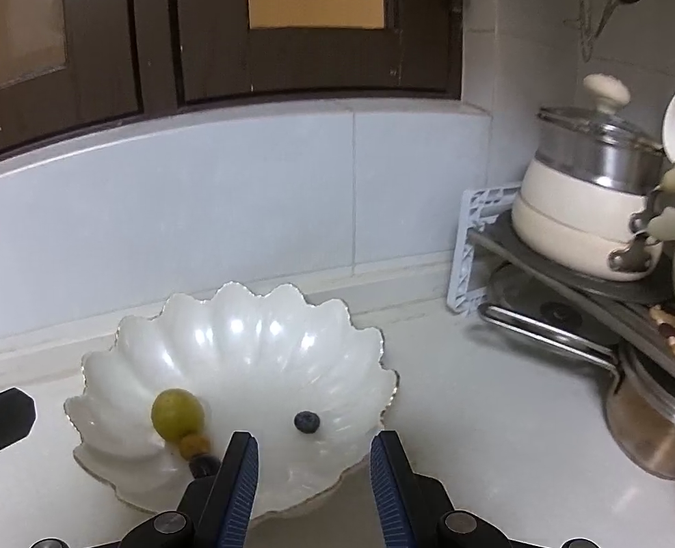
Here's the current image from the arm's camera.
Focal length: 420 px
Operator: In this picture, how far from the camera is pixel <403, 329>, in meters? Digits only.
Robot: 0.507
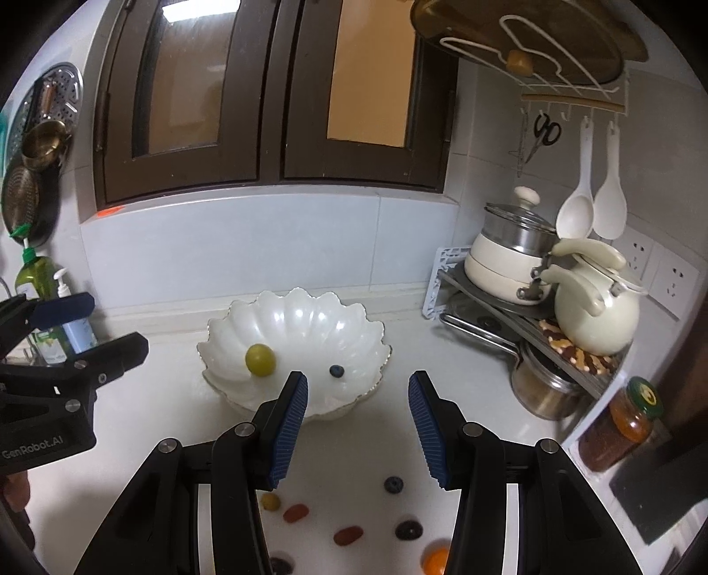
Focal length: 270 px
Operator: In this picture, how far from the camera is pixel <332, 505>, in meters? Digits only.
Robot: 0.244
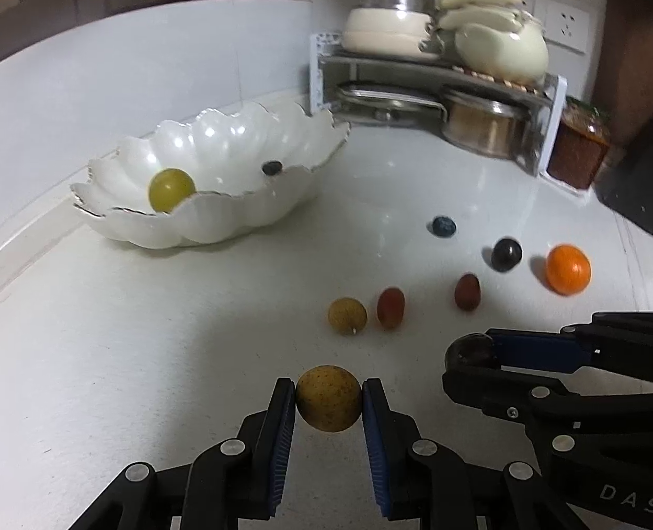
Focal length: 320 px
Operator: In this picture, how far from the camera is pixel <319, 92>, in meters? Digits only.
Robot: 0.514
